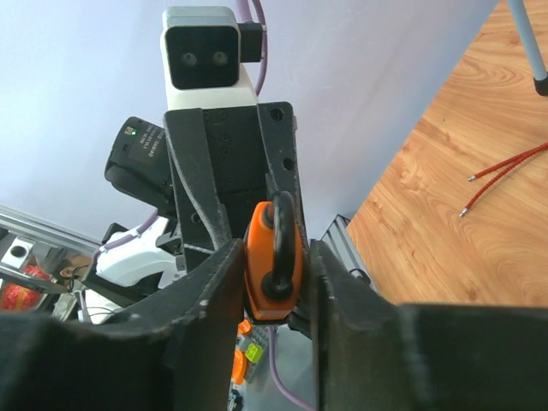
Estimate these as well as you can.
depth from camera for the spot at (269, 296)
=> 0.125m, roughly.
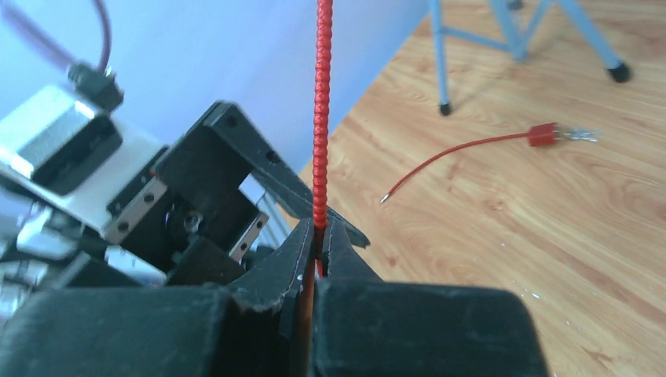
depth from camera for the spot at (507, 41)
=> 0.484m, roughly.
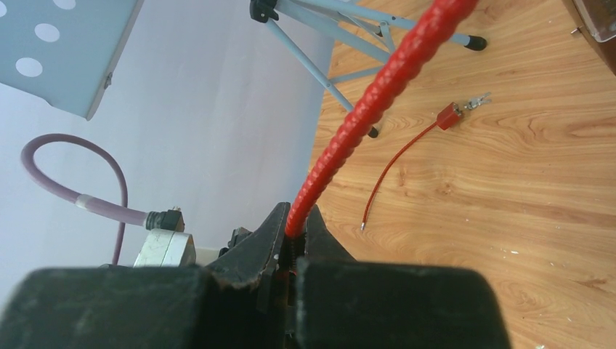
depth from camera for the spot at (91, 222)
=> 0.643m, roughly.
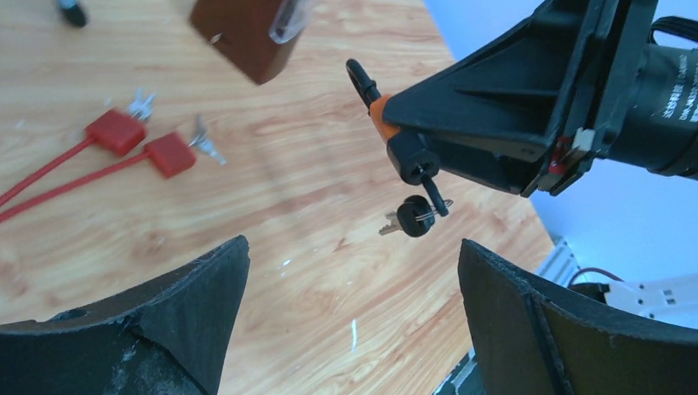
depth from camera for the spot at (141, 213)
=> 0.312m, roughly.
